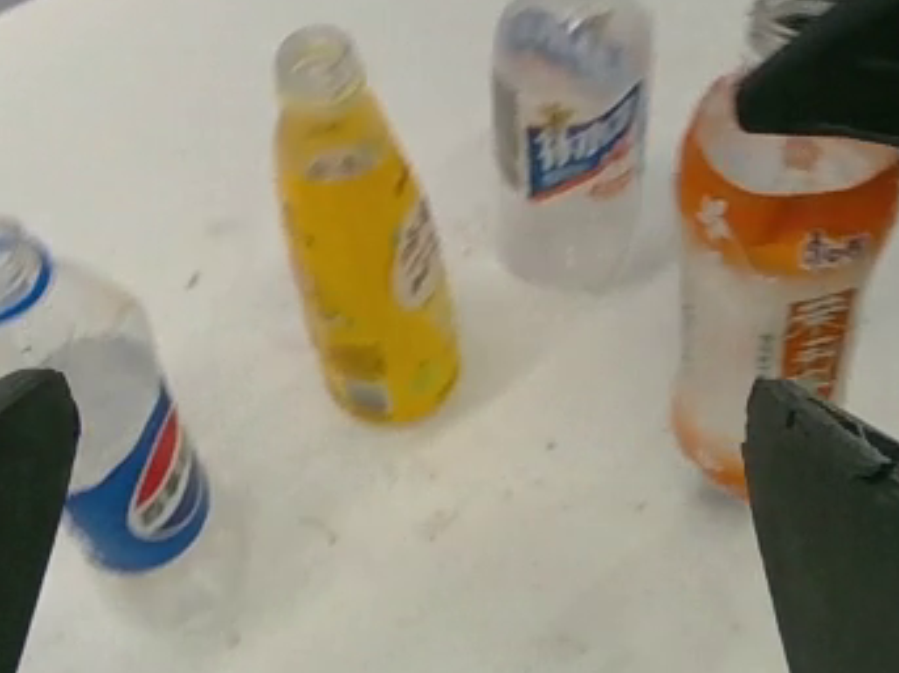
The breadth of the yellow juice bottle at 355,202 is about 6 cm.
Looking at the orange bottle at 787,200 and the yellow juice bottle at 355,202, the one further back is the yellow juice bottle.
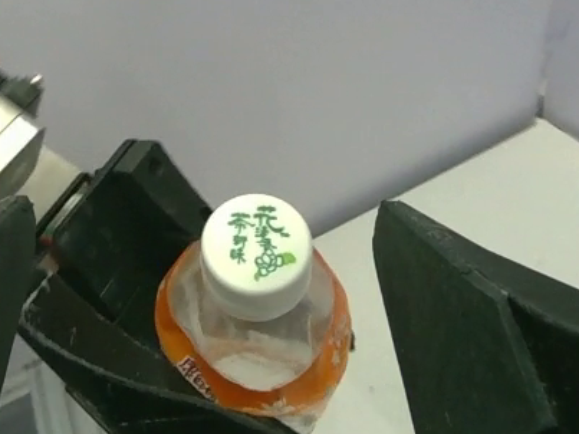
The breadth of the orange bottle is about 6 cm.
